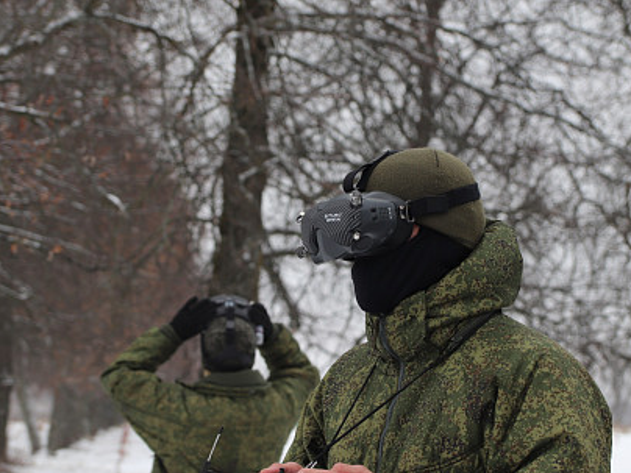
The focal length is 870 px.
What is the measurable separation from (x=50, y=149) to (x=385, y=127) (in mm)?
2823

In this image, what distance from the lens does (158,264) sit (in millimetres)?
8740

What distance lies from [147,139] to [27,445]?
99.0ft

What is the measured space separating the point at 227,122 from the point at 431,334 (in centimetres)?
645

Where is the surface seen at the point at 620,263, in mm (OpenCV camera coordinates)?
(4403, 384, 12582)

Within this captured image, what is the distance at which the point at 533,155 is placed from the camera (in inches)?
285

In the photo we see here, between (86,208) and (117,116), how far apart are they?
1417 mm

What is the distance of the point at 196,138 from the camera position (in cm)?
675

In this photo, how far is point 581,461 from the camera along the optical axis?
1.46 metres

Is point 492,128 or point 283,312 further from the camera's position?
point 283,312

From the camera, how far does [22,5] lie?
791 cm

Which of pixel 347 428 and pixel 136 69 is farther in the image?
pixel 136 69

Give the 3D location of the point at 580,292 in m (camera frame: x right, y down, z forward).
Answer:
(2.85, 0.61, 9.40)

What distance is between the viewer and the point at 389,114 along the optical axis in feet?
24.7

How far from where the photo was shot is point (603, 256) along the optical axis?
33.7 feet

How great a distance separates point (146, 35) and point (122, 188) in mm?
2455

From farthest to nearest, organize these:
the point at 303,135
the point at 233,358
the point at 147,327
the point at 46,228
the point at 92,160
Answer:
the point at 147,327
the point at 46,228
the point at 303,135
the point at 92,160
the point at 233,358

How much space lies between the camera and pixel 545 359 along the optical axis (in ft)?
5.15

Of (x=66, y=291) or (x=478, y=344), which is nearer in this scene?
(x=478, y=344)

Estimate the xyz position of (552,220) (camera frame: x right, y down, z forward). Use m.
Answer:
(2.08, -0.14, 7.69)

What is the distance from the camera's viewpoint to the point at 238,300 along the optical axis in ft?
12.7

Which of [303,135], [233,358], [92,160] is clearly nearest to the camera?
[233,358]

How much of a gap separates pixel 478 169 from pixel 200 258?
10.0ft
